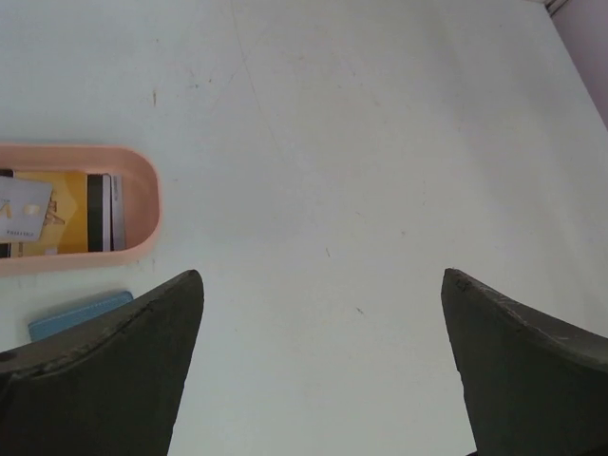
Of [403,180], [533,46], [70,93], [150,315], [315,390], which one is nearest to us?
[150,315]

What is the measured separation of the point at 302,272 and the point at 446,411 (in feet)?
0.700

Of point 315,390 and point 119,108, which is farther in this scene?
point 119,108

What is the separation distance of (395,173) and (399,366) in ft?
0.767

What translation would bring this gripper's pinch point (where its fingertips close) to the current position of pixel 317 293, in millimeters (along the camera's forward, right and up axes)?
(275, 8, -49)

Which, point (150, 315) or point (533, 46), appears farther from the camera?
point (533, 46)

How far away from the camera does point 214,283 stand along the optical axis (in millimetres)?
394

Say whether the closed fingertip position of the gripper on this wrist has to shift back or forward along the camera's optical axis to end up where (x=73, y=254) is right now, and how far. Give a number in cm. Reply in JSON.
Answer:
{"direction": "forward", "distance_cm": 18.5}

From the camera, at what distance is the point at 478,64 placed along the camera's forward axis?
2.151 ft

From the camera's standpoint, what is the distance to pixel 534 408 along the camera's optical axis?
0.266 ft

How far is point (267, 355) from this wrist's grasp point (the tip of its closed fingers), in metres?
0.261

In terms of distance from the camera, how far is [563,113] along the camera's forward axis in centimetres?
68.8

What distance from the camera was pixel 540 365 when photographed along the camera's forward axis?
7.9 cm

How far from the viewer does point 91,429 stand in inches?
3.18

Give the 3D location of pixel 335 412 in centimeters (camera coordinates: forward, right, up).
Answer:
(38.7, 3.1, -17.7)

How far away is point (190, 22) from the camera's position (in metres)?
0.493

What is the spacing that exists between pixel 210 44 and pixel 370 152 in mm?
233

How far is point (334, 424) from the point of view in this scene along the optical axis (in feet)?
1.258

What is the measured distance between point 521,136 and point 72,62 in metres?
0.613

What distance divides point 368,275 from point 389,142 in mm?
187

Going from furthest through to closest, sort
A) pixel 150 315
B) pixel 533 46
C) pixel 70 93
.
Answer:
pixel 533 46 > pixel 70 93 > pixel 150 315

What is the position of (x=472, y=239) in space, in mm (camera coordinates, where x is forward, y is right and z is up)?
(517, 219, -15)

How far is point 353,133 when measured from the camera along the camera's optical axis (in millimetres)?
515

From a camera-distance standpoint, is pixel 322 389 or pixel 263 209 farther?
pixel 263 209

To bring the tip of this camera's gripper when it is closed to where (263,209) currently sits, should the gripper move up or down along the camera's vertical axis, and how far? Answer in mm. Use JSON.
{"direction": "up", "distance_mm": 38}

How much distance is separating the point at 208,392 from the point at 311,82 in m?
0.379

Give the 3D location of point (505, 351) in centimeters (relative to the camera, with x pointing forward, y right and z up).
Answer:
(9.4, 4.8, -2.9)
